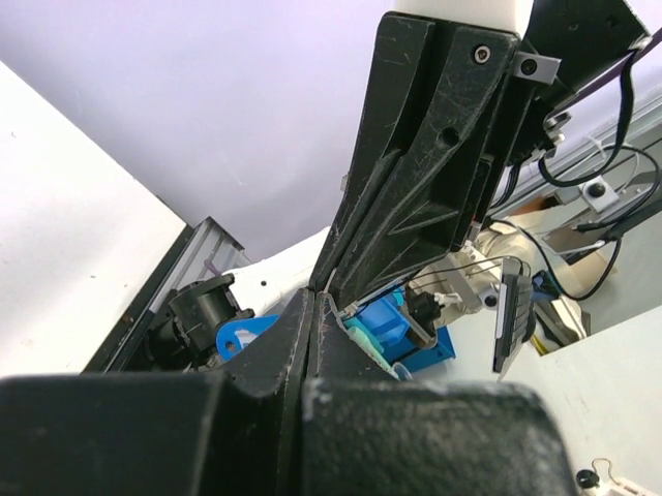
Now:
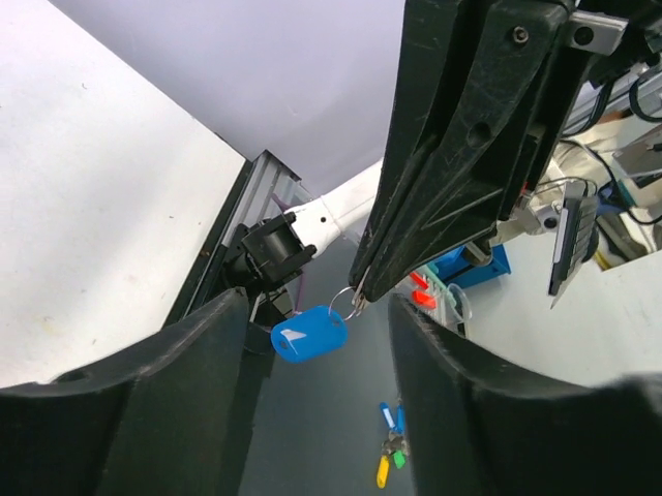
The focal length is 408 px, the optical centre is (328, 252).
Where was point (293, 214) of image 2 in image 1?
[231, 275]
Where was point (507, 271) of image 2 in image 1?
[452, 355]
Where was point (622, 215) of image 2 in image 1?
[553, 302]
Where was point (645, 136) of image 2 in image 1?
[568, 222]
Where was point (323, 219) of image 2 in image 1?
[263, 283]
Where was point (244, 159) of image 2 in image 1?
[185, 224]
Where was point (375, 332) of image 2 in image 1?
hidden
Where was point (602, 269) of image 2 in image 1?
[540, 354]
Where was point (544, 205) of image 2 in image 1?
[483, 285]
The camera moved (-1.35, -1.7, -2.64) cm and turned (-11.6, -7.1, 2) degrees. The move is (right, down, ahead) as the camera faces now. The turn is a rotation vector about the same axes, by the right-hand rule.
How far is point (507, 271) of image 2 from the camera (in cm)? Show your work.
Same point in image 1: (452, 355)
Lens distortion: small
With the camera's turn undone = (452, 355) rotated by (11.6, 7.1, -2) degrees = (507, 268)
Shift in y = 268 - 271 = -3 px, too small to triangulate
Depth ≈ 265.2 cm
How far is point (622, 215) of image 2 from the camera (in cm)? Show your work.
Same point in image 1: (553, 302)
Lens distortion: small
With the camera's turn undone = (553, 302) rotated by (11.6, 7.1, -2) degrees = (624, 210)
Shift in y = 210 - 215 = -5 px, too small to triangulate
Depth ≈ 242.4 cm
